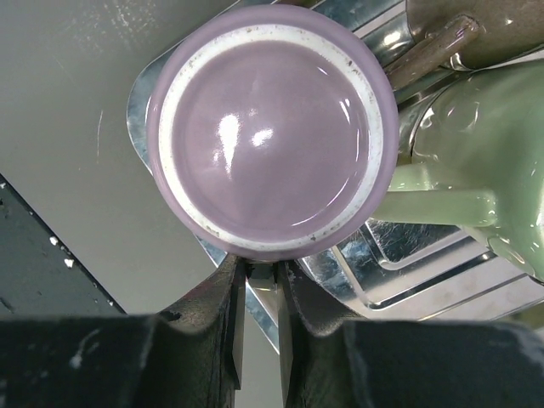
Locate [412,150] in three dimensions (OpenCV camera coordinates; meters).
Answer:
(0.078, -0.031, 0.183)

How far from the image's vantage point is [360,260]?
0.680 ft

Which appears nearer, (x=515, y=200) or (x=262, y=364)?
(x=515, y=200)

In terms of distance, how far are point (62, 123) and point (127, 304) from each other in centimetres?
12.3

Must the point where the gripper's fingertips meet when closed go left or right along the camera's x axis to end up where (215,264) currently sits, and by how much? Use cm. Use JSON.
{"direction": "left", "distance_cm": 3.1}

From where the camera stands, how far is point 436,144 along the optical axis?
15.6cm

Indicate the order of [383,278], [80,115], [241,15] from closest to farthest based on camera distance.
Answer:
[241,15], [80,115], [383,278]

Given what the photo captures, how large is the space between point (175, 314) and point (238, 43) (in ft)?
0.247

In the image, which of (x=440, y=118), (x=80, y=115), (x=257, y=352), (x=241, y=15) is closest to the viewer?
(x=241, y=15)

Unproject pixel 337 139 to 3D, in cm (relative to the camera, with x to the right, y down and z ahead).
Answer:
(2.0, -2.0, 10.1)

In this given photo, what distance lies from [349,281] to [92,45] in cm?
20.2

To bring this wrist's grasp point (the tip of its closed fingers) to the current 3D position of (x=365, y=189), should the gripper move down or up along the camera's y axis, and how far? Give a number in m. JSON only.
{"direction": "up", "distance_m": 0.026}

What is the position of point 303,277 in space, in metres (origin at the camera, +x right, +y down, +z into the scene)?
(0.010, 0.022, 0.104)

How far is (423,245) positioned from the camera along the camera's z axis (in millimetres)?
202

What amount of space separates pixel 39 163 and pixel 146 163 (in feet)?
0.233

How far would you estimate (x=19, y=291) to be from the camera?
224mm

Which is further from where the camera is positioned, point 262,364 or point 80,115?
point 262,364

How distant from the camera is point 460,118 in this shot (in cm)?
14.1

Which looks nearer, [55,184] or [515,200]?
[515,200]

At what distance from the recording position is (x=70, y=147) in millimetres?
196

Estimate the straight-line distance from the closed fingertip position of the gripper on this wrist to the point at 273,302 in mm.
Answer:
76

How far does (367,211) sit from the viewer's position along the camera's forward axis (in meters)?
0.107

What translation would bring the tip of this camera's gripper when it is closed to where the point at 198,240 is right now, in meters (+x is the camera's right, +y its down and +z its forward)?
(-0.041, 0.001, 0.053)

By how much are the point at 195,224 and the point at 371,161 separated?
6.0cm

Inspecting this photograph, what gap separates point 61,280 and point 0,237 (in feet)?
0.153

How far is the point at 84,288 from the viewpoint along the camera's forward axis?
0.223 meters

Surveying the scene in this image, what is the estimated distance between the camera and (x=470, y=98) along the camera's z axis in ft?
0.464
